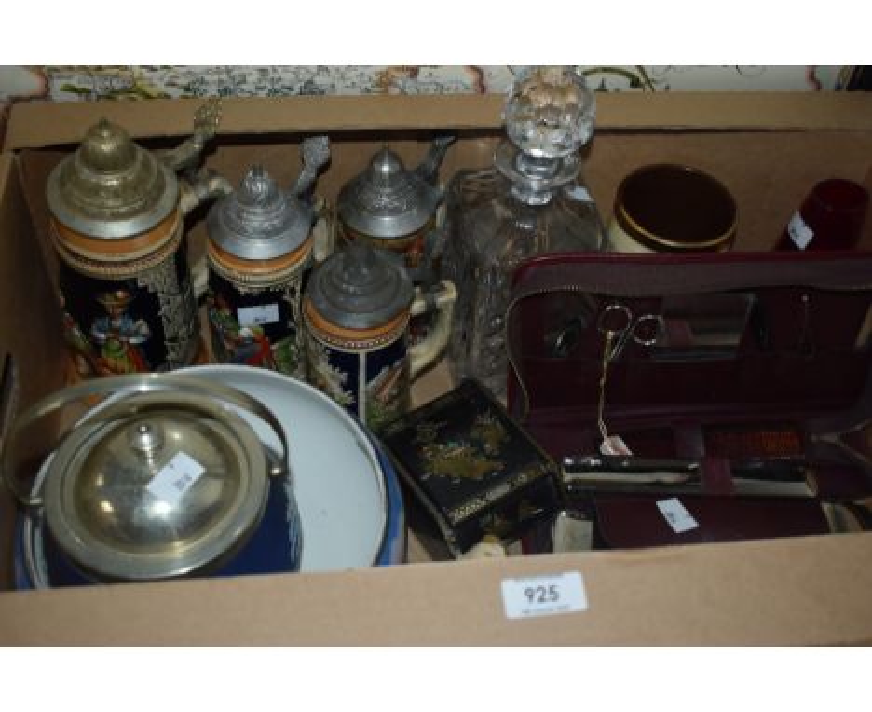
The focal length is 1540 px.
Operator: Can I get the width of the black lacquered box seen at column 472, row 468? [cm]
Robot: about 9.7 centimeters
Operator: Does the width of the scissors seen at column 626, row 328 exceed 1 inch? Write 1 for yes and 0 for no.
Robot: 1
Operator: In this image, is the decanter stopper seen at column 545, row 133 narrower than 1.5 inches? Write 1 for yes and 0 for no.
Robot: 0
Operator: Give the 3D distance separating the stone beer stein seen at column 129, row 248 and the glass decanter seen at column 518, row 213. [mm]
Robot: about 272 millimeters
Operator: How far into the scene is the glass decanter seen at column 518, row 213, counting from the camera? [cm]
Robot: about 107.3 centimeters
